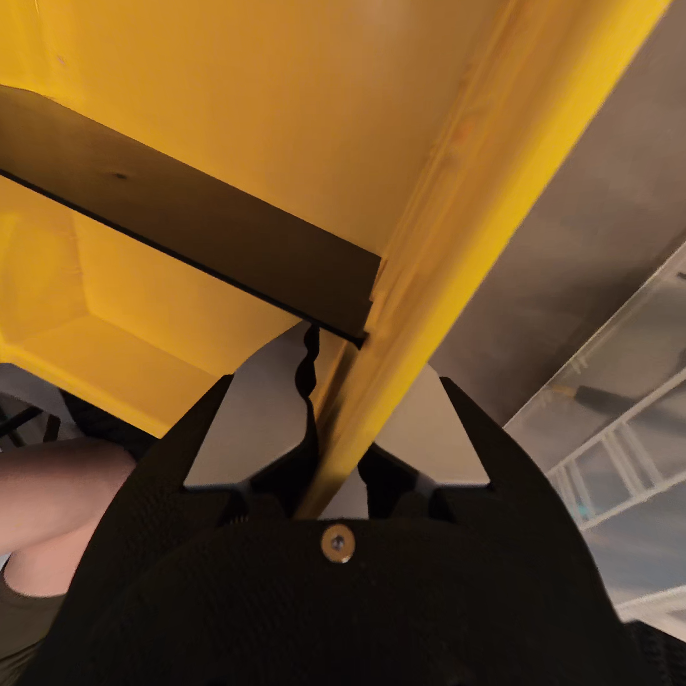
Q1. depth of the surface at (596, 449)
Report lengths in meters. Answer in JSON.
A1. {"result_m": 0.102}

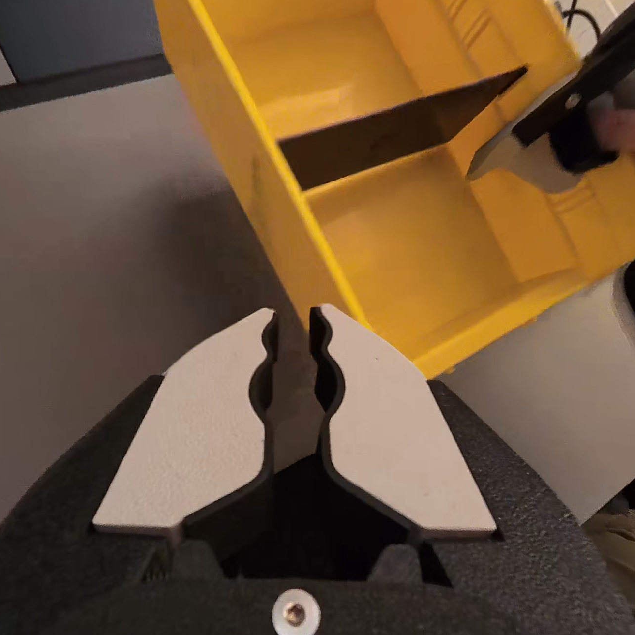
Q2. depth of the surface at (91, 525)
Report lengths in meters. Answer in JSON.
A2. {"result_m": 0.059}

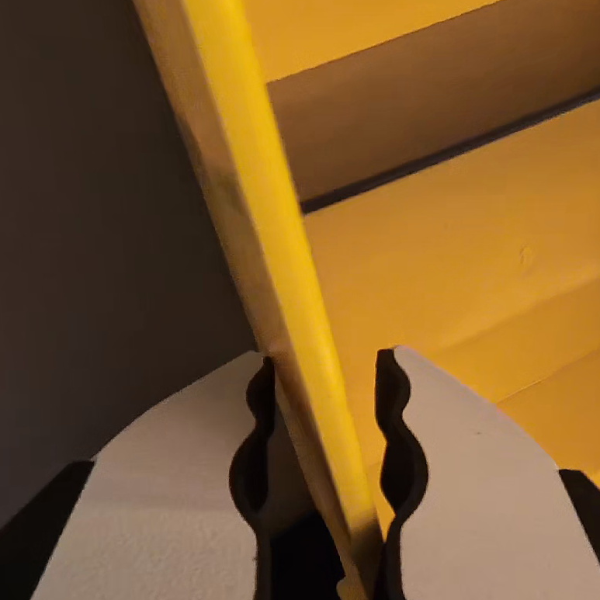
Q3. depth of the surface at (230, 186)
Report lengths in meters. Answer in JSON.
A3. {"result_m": 0.087}

